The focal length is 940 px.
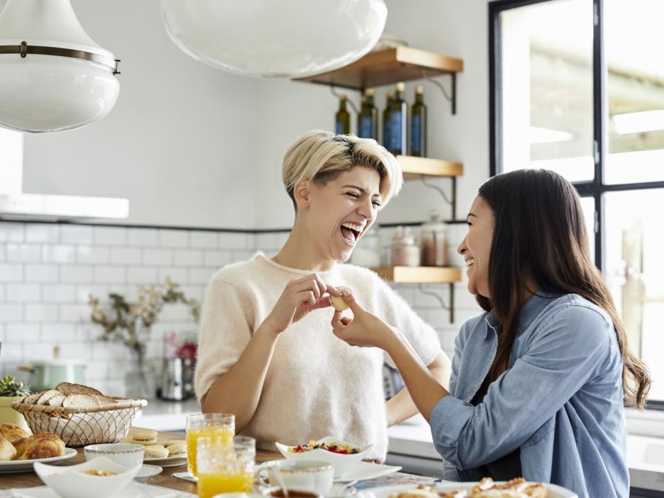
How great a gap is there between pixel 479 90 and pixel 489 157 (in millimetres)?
318

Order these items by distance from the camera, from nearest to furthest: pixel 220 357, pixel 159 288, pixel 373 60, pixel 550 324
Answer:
pixel 550 324, pixel 220 357, pixel 373 60, pixel 159 288

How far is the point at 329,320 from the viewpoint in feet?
8.00

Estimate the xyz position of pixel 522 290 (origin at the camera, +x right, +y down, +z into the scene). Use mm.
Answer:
(402, 87, 1981)

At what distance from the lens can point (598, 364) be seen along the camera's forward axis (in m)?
1.85

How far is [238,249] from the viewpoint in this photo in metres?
5.34

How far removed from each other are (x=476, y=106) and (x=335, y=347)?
222cm

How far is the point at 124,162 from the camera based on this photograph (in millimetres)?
4848

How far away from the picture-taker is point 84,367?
4528mm

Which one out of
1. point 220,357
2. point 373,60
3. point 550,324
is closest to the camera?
point 550,324

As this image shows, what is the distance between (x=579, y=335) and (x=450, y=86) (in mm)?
2766

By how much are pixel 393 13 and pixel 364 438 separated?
2.85 metres

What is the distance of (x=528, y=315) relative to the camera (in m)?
1.98

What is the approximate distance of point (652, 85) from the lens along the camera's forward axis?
387 centimetres

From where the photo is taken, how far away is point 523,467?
1.87 m

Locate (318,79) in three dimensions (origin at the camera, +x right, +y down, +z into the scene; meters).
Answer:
(-0.07, -0.82, 4.52)

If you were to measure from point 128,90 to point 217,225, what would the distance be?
2.92 feet

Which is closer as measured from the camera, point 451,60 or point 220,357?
point 220,357

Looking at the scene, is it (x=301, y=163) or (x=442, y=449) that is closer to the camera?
(x=442, y=449)

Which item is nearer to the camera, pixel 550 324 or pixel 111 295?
pixel 550 324

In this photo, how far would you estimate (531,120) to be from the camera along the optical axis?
14.1 ft

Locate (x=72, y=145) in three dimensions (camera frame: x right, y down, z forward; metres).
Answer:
(-1.28, -0.51, 4.64)

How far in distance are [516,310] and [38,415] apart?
1.14 meters
